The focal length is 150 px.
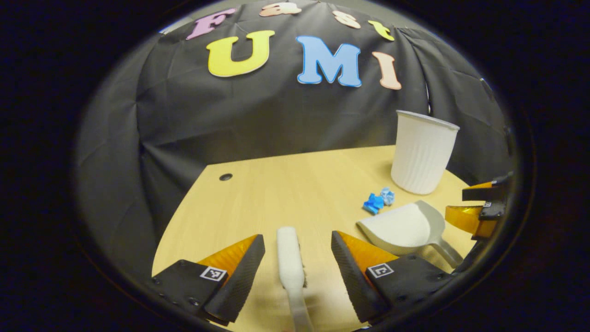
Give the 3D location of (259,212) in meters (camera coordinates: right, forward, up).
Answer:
(-0.078, 0.302, -0.114)

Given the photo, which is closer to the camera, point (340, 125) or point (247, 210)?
point (247, 210)

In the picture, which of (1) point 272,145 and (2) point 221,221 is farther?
(1) point 272,145

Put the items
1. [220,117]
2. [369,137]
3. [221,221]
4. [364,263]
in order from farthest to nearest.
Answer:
[369,137], [220,117], [221,221], [364,263]

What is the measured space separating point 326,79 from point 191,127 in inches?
20.48

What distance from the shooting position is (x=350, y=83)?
43.8 cm

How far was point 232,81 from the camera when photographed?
0.363m

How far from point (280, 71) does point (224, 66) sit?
19.1cm

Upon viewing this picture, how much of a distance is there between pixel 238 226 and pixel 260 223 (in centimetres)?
4.8

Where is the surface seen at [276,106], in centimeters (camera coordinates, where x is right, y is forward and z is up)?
(-5.9, 43.9, 22.5)

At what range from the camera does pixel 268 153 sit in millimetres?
527

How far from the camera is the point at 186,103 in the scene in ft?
1.162

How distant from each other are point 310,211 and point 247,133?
1.151 feet

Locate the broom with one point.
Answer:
(290,258)

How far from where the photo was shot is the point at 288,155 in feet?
1.792

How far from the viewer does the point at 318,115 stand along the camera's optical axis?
485 mm

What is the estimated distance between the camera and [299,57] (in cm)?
35.9

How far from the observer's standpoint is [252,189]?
381 millimetres
